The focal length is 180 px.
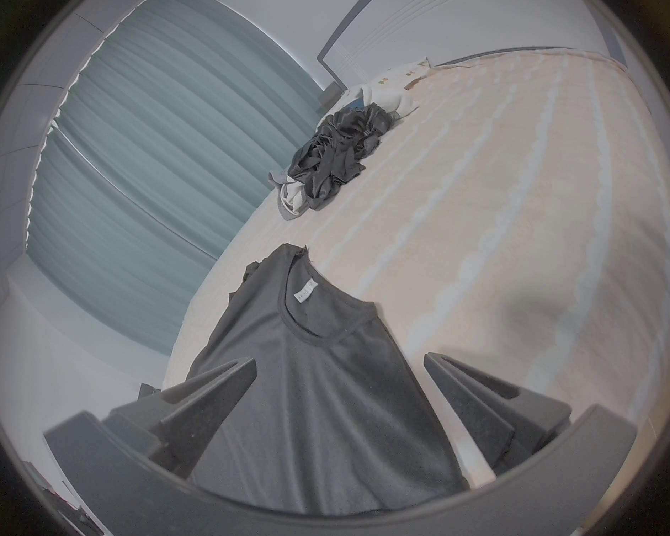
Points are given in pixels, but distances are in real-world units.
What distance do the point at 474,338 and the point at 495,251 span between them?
0.064 m

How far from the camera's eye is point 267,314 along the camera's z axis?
0.849 feet

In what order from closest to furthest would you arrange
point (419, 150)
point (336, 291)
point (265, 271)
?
1. point (336, 291)
2. point (419, 150)
3. point (265, 271)

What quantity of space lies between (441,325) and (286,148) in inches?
64.72

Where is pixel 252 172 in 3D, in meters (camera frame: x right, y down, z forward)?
(-0.661, -0.761, 1.298)

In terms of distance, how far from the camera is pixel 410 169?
229 mm

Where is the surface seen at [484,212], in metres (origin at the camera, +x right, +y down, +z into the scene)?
(0.127, -0.047, 0.126)

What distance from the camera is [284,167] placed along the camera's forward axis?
1378 mm

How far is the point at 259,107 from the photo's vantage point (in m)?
1.076

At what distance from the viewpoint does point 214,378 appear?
0.061 meters

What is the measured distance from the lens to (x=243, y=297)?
0.333 meters

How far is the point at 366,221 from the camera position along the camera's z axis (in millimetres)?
231

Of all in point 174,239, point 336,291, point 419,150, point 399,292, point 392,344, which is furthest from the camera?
point 174,239

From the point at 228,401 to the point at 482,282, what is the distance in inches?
6.28

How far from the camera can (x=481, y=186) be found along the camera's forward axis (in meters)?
0.138

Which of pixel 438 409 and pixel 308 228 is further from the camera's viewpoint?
pixel 308 228

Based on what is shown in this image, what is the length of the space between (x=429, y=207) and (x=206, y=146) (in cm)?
163.5

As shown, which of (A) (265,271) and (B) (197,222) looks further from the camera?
(B) (197,222)

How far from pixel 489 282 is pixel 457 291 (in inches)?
0.91

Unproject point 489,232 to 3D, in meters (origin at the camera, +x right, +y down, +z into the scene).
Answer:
(0.119, -0.027, 0.116)

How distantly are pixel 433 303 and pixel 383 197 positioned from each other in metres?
0.165

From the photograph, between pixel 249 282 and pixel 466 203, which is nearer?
pixel 466 203

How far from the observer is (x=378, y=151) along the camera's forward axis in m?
0.336
